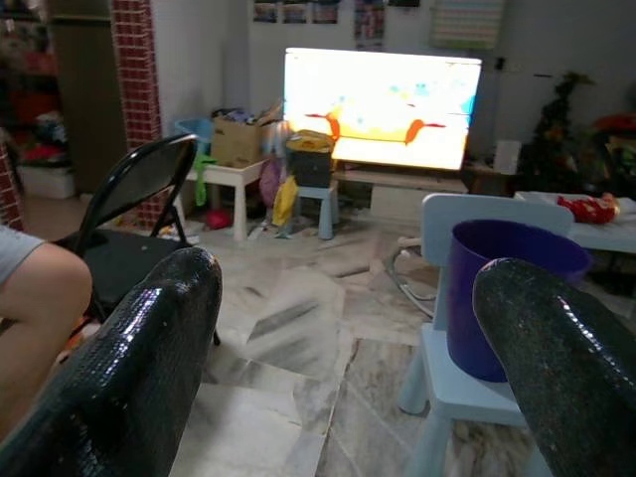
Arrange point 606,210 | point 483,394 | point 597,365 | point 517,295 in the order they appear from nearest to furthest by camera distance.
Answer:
point 597,365, point 517,295, point 483,394, point 606,210

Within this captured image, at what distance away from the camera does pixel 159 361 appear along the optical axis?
65 millimetres

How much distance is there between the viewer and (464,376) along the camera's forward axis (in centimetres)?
89.9

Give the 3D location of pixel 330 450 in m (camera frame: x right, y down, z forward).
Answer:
(0.025, 0.554, 1.029)

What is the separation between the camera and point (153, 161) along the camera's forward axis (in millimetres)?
936

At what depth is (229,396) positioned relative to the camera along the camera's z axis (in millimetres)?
1184

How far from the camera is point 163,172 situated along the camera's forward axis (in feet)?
3.44

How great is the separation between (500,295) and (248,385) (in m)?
1.25

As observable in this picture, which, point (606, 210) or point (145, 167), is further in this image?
point (606, 210)

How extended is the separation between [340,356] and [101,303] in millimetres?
775

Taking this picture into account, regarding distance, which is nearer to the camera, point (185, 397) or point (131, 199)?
point (185, 397)

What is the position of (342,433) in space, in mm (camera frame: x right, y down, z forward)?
(59, 535, 1078)

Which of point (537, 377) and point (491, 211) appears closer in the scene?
point (537, 377)

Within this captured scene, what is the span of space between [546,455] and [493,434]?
3.985 feet

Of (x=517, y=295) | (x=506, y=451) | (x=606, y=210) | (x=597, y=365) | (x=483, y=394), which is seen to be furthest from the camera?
(x=606, y=210)

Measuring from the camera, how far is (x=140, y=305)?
0.229ft

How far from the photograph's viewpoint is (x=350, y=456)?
3.337 ft

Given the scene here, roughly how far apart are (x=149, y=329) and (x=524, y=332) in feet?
0.23

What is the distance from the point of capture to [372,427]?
1.10 metres

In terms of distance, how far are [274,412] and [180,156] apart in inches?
29.85

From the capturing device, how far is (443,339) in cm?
101.5

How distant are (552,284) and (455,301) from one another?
822mm

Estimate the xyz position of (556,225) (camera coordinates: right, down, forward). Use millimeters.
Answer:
(576, -24, 981)
